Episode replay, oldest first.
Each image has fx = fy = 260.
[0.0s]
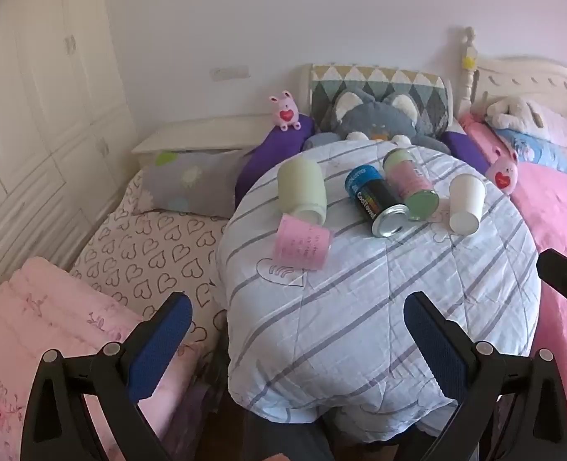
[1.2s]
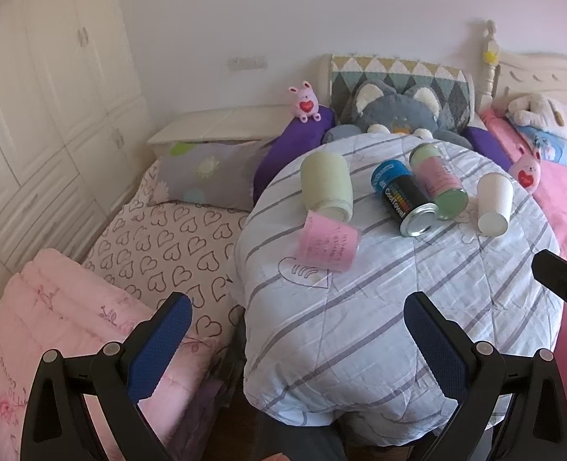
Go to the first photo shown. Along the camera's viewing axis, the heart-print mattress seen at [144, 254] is 100.0 cm out.
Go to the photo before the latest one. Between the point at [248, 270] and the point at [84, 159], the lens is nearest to the point at [248, 270].
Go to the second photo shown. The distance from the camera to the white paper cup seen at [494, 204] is 28.2 cm.
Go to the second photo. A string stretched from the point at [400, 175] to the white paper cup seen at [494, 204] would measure 15.8 cm.
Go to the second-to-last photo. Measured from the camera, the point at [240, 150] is 116.3 cm away.
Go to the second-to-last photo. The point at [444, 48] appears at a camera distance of 85.0 cm.
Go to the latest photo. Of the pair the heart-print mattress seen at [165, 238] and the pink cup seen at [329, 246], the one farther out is the heart-print mattress.
